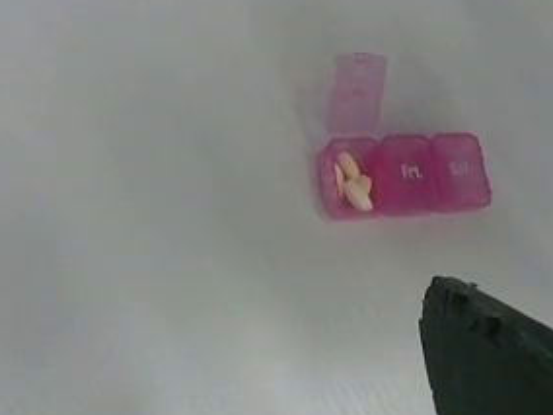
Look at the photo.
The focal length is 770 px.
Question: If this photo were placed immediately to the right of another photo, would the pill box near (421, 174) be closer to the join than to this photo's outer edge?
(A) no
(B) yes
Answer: (A) no

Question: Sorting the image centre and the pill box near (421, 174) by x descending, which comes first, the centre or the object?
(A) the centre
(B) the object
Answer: (B) the object

